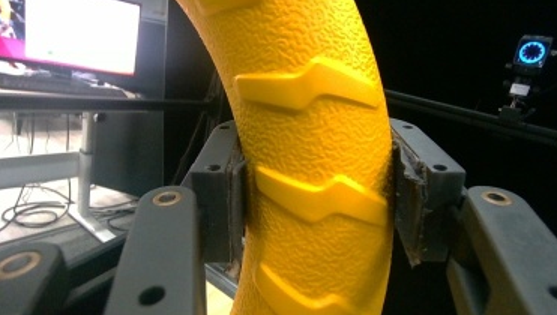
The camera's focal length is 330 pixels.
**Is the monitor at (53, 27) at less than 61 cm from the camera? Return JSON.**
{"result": false}

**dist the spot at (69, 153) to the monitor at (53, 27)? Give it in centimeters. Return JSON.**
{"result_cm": 62}

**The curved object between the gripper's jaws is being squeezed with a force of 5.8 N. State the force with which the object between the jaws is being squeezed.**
5.8 N

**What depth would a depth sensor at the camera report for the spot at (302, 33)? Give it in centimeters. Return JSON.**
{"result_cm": 8}

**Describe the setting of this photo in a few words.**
an indoor lab or workspace

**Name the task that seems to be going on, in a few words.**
grasping a curved, textured object

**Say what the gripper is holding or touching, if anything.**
The gripper is holding a curved yellow object with a textured surface and raised, tread-like ridges.

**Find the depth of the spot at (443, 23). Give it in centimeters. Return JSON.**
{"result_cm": 98}

